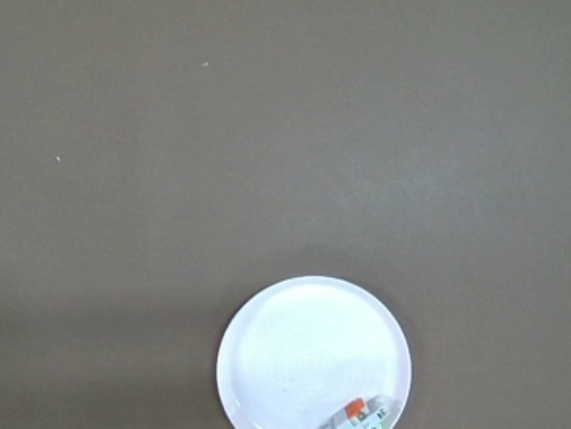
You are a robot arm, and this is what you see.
how far away is point (120, 60) from the camera in this shot
(in cm) Somewhere near 59.5 cm.
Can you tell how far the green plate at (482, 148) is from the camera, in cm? I don't see a green plate.
What's the range from the camera to point (278, 303), in cm? 58.0 cm.
Give a pixel on a white plate, and its distance along the optical axis in cm. (300, 358), 58.0 cm
